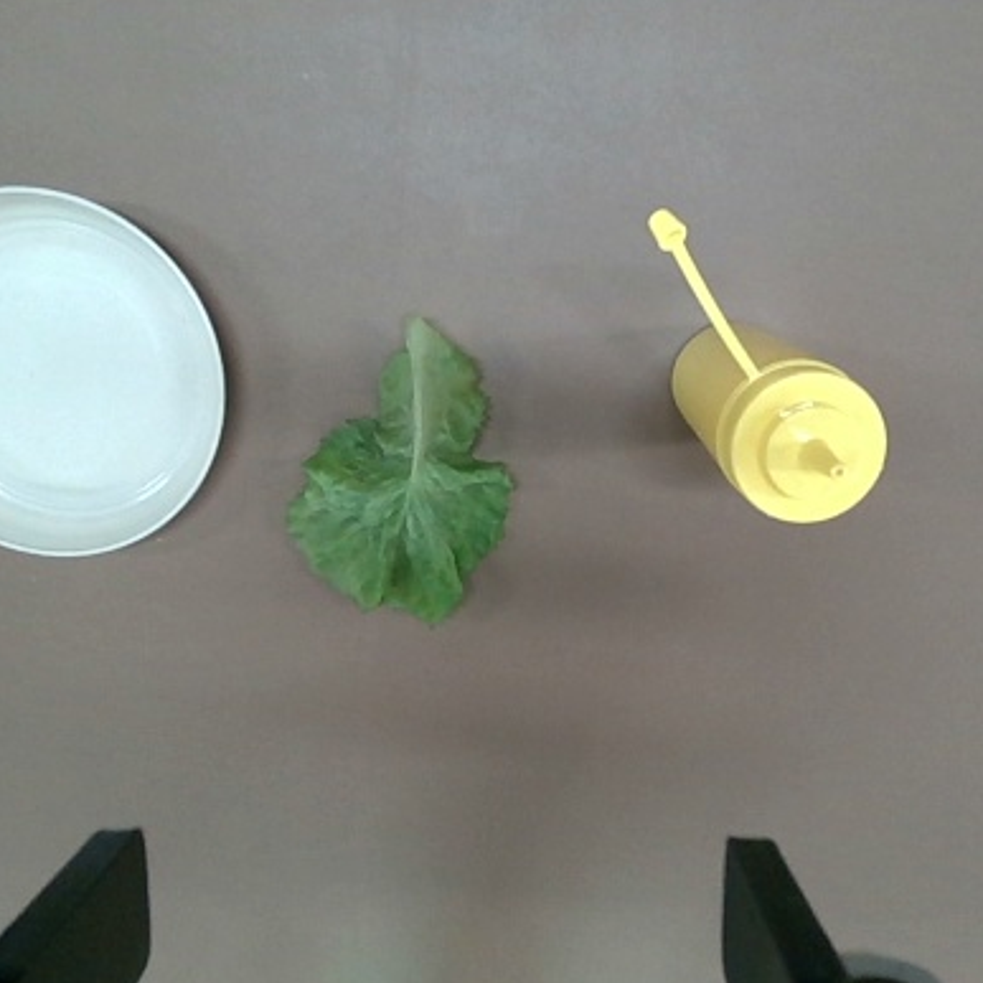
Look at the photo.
Must the jaws be moved left so they line up with the yellow squeeze bottle? (Y/N)
Answer: N.
How far laterally do the gripper fingers have to travel to be aligned with the leaf?
Answer: 4.7 cm to the left.
Along the approach direction, how far is the leaf past the fingertips?
Answer: 38.9 cm.
